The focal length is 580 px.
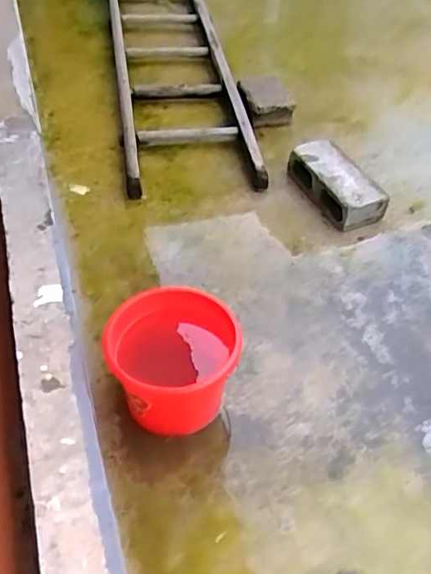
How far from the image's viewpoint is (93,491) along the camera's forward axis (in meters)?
1.12

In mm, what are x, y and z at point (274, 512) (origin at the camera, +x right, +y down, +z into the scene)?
(136, 524, 1317)

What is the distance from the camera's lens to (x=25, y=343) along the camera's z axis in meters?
1.35

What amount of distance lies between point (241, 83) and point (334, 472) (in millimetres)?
1451

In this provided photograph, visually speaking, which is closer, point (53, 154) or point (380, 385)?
point (380, 385)

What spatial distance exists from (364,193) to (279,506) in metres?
1.03

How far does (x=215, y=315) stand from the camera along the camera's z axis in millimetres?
1406

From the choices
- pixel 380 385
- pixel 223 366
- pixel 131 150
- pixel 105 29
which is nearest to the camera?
pixel 223 366

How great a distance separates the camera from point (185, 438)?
1424mm

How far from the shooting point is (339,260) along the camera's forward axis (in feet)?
5.87

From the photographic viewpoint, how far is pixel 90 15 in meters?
2.36

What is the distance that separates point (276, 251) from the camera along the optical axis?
1.84 m

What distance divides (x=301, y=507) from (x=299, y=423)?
0.742ft

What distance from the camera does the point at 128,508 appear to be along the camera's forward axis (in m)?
1.31

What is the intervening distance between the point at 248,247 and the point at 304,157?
0.38 m

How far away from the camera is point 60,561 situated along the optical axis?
1044 millimetres

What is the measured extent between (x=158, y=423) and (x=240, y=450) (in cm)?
22.6

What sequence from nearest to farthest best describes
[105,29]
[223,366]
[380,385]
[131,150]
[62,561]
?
[62,561] → [223,366] → [380,385] → [131,150] → [105,29]

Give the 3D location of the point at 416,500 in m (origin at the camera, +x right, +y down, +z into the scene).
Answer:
(0.485, 0.515, 1.347)

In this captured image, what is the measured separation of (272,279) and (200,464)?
0.62m

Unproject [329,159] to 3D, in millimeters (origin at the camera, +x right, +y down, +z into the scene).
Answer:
(385, -427, 1973)

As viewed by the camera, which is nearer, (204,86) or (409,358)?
(409,358)
